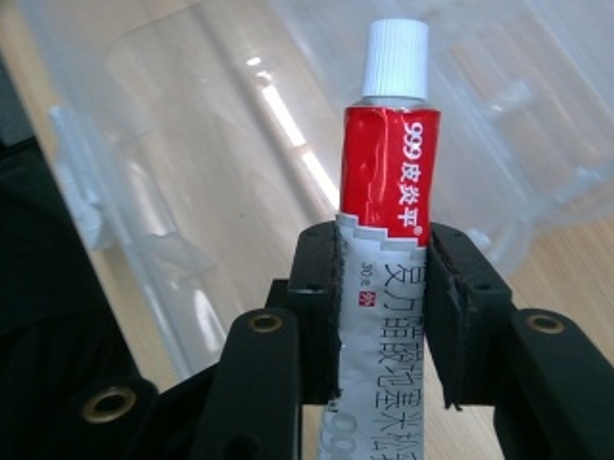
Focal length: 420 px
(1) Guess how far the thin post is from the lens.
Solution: This image doesn't seem to have a thin post in it.
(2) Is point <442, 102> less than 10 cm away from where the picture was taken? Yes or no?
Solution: No.
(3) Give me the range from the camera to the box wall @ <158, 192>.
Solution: It's roughly 32.5 cm from the lens.
